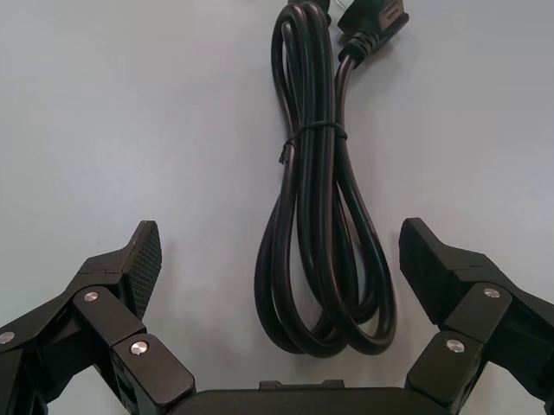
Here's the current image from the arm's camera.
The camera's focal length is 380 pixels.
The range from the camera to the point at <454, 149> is 18.6 centimetres.
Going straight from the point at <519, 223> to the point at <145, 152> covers 18.3 centimetres.
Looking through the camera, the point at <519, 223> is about 16.7 centimetres away.
